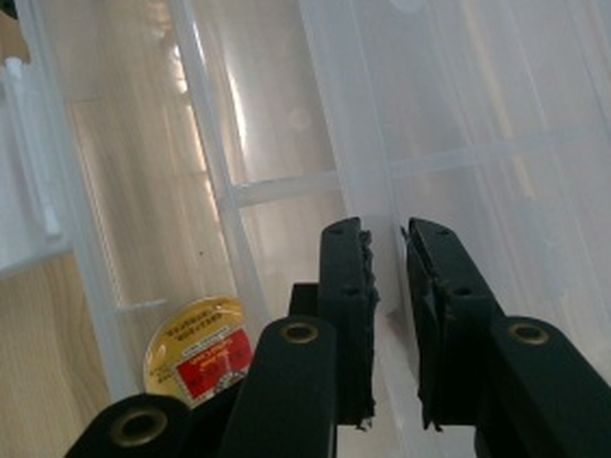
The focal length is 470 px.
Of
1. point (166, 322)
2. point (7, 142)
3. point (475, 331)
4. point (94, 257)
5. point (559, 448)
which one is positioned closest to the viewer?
point (559, 448)

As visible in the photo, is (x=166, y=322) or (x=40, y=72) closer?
(x=40, y=72)

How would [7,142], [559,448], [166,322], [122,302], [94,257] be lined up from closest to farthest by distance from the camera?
[559,448]
[94,257]
[7,142]
[166,322]
[122,302]

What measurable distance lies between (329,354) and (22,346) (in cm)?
21.6

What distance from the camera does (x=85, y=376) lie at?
23.7 cm

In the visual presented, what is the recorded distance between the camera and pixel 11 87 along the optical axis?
0.529 ft

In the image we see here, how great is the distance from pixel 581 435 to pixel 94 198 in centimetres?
24.9

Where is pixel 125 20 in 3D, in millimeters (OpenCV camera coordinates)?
(-103, -120, 277)

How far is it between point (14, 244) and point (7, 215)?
0.041ft

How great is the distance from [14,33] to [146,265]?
0.459 ft

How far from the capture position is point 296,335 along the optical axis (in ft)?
0.242

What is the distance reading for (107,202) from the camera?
0.837 ft

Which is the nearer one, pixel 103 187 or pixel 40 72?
pixel 40 72

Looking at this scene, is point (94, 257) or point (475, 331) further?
point (94, 257)

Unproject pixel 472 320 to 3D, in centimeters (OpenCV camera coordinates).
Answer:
(2.8, 1.5, 7.5)

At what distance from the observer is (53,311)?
23.8 cm

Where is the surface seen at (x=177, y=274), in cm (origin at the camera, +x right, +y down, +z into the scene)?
(-6.8, 2.5, 25.9)

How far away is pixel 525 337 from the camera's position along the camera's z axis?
7.0cm

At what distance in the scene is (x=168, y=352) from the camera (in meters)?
0.224

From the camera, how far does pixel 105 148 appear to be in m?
0.260

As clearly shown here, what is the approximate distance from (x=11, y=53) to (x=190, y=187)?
0.367 ft

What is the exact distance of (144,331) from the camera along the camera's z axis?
0.248 meters

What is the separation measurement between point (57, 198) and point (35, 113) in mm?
30
